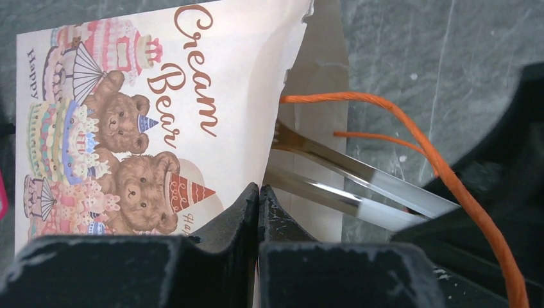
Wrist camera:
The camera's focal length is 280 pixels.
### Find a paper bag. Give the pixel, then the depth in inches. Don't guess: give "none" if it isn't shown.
(129, 96), 8 in

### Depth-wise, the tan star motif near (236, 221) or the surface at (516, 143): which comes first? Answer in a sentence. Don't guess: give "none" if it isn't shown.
none

